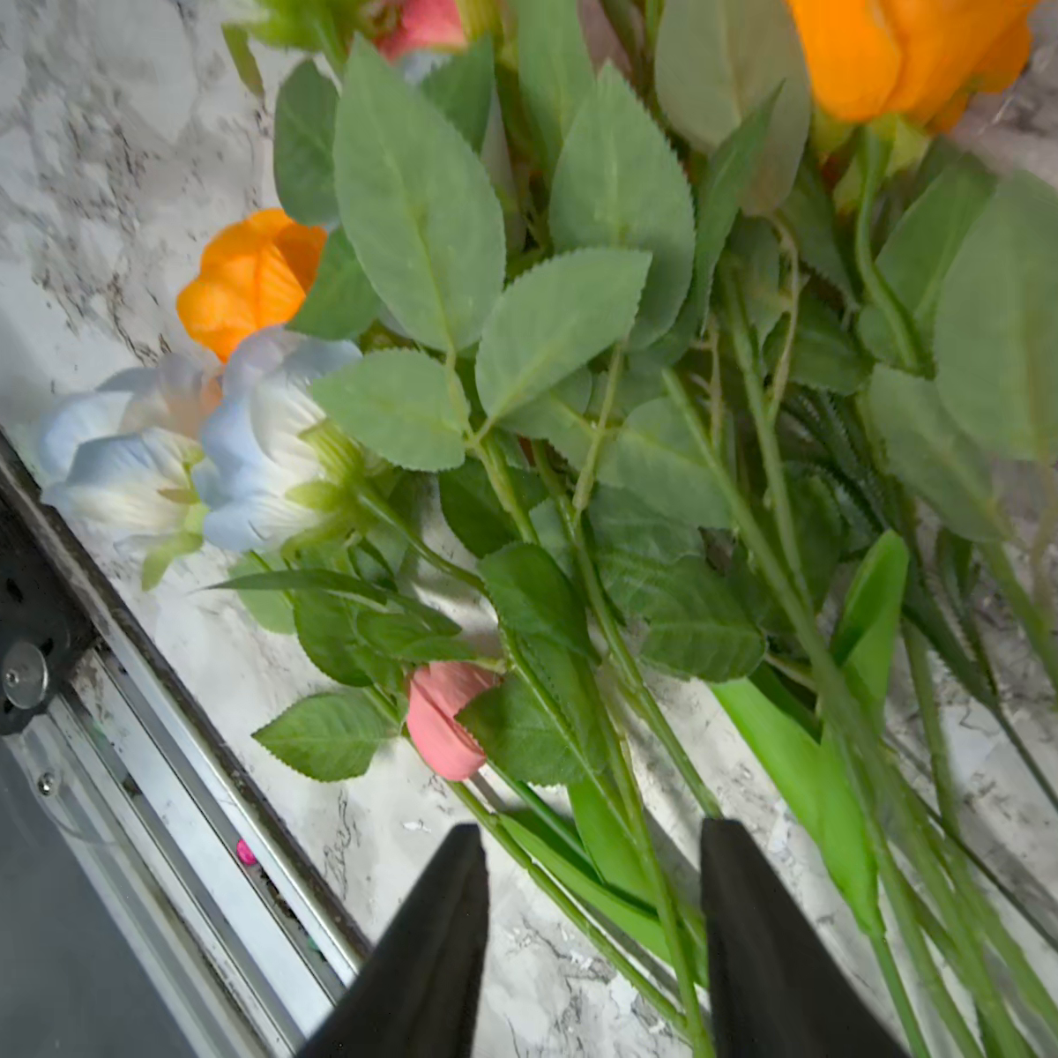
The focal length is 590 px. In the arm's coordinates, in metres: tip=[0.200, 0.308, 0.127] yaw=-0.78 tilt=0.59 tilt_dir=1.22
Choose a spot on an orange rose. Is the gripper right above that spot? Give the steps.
Orange rose: at (249, 288)
Where the gripper would land: (673, 699)
Gap right in the image ≈ -0.145 m
Gap up in the image ≈ 0.135 m
Image right, in the arm's axes = (cos(yaw), sin(yaw)) = (cos(-0.78), sin(-0.78)) = (0.711, -0.703)
Image up, in the arm's axes = (-sin(yaw), cos(yaw)) = (0.703, 0.711)
Move = gap right · image right + gap up · image up = -0.145 · (0.711, -0.703) + 0.135 · (0.703, 0.711) = (-0.008, 0.198) m
New position = tip + move = (0.200, 0.308) + (-0.008, 0.198) = (0.192, 0.506) m
Length of the move = √((-0.008)² + 0.198²) = 0.198 m
Lined up (within 0.02 m)? 0.198 ≥ 0.02, so no
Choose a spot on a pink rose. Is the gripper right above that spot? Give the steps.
Pink rose: at (449, 681)
Where the gripper would land: (673, 699)
Gap right in the image ≈ -0.074 m
Gap up in the image ≈ 0.007 m
Image right, in the arm's axes = (cos(yaw), sin(yaw)) = (cos(-0.78), sin(-0.78)) = (0.711, -0.703)
Image up, in the arm's axes = (-sin(yaw), cos(yaw)) = (0.703, 0.711)
Move = gap right · image right + gap up · image up = -0.074 · (0.711, -0.703) + 0.007 · (0.703, 0.711) = (-0.048, 0.057) m
New position = tip + move = (0.200, 0.308) + (-0.048, 0.057) = (0.152, 0.365) m
Length of the move = √((-0.048)² + 0.057²) = 0.075 m
Lined up (within 0.02 m)? 0.075 ≥ 0.02, so no
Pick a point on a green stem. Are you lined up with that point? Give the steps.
Green stem: at (1037, 629)
Where the gripper would land: (673, 699)
Gap right in the image ≈ 0.111 m
Gap up in the image ≈ 0.028 m
Image right, in the arm's axes = (cos(yaw), sin(yaw)) = (cos(-0.78), sin(-0.78)) = (0.711, -0.703)
Image up, in the arm's axes = (-sin(yaw), cos(yaw)) = (0.703, 0.711)
Move = gap right · image right + gap up · image up = 0.111 · (0.711, -0.703) + 0.028 · (0.703, 0.711) = (0.099, -0.058) m
New position = tip + move = (0.200, 0.308) + (0.099, -0.058) = (0.299, 0.250) m
Length of the move = √(0.099² + (-0.058)²) = 0.115 m
Lined up (within 0.02 m)? 0.115 ≥ 0.02, so no
